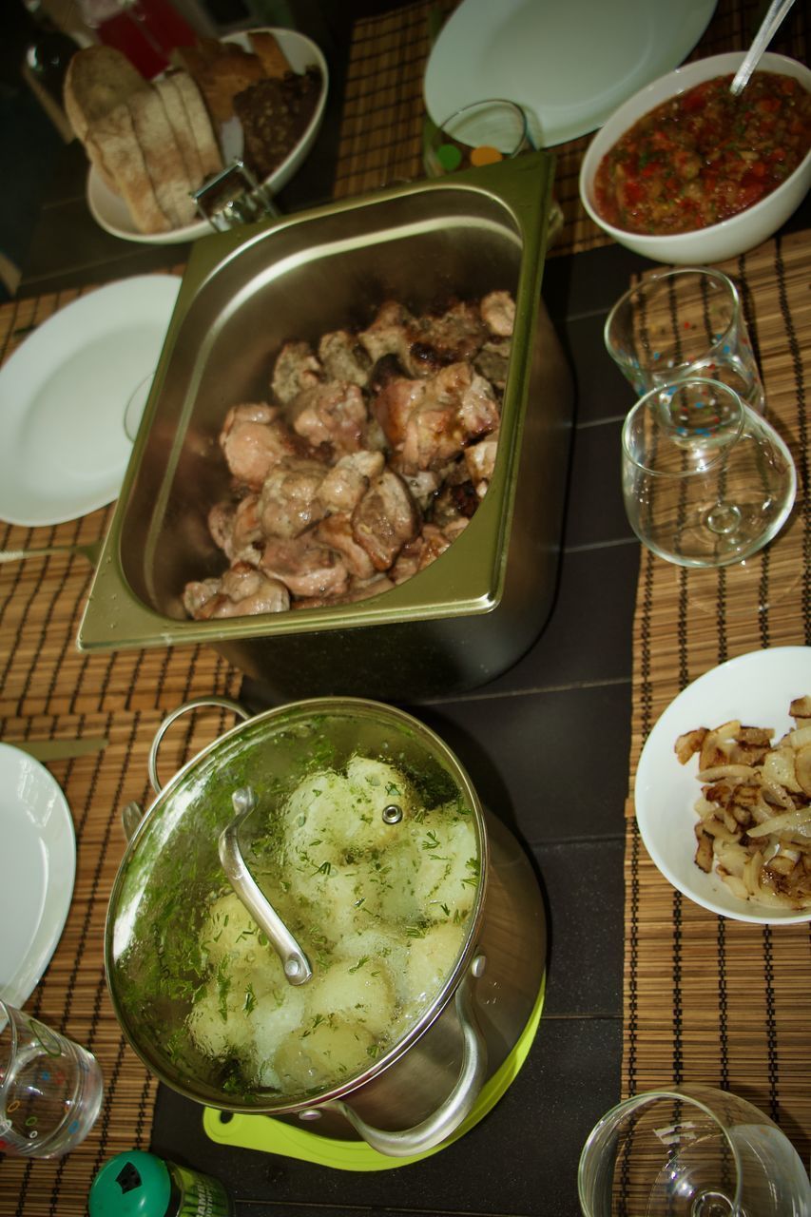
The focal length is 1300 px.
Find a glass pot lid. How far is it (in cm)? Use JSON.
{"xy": [328, 885], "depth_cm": 63.1}
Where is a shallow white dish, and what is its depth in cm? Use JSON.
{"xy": [231, 147], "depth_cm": 107.5}
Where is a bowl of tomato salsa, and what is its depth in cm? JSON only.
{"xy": [702, 161], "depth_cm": 83.3}
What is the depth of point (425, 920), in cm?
61.9
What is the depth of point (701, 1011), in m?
0.649
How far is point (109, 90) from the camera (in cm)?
103.7
